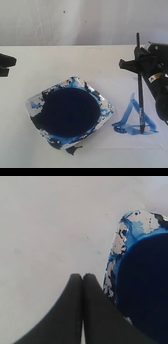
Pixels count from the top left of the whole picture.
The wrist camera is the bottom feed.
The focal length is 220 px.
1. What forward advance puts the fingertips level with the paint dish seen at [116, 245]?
In the gripper's forward direction, the gap from the tips to the paint dish seen at [116, 245] measures 17.9 cm.
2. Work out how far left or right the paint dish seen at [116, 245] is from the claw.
Lining my fingers up with the paint dish seen at [116, 245] takes a sideways move of 5.0 cm right.
